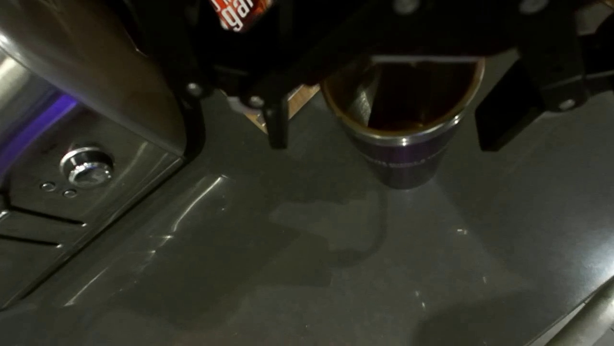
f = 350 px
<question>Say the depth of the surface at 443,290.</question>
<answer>26.6 cm.</answer>
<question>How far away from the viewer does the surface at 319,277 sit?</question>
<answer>28.1 cm.</answer>
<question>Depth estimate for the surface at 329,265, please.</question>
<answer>28.0 cm.</answer>
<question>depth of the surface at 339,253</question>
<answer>28.0 cm.</answer>
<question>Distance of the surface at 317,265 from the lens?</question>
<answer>28.2 cm.</answer>
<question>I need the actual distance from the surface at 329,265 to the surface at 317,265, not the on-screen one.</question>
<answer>1.0 cm.</answer>
